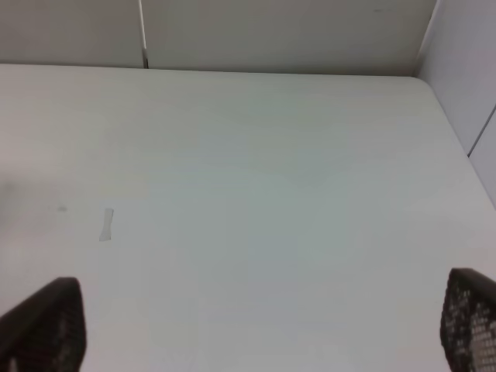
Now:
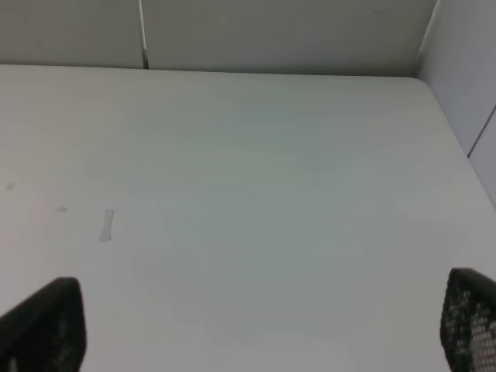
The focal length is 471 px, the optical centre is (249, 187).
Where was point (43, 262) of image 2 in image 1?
[42, 261]
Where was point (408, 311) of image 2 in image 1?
[408, 311]
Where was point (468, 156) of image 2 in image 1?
[468, 156]
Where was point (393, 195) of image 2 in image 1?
[393, 195]
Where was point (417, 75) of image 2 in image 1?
[417, 74]
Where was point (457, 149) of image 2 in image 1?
[458, 149]
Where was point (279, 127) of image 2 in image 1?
[279, 126]
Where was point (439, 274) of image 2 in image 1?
[439, 274]
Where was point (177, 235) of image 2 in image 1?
[176, 234]
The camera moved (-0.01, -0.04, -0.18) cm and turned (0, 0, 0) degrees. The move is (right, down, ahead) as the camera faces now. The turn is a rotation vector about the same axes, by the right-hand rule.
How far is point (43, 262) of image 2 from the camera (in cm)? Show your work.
Match in image 1: (42, 261)
Lens distortion: small
With the camera's turn undone = (42, 261) rotated by (0, 0, 0) degrees = (42, 261)
Parallax in x = 42 - 43 = -1 px, too small to triangulate
Estimated depth: about 43.9 cm
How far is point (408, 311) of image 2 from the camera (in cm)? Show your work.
Match in image 1: (408, 311)
Lens distortion: small
With the camera's turn undone = (408, 311) rotated by (0, 0, 0) degrees = (408, 311)
Parallax in x = 408 - 408 = 0 px, too small to triangulate
Estimated depth: about 42.8 cm
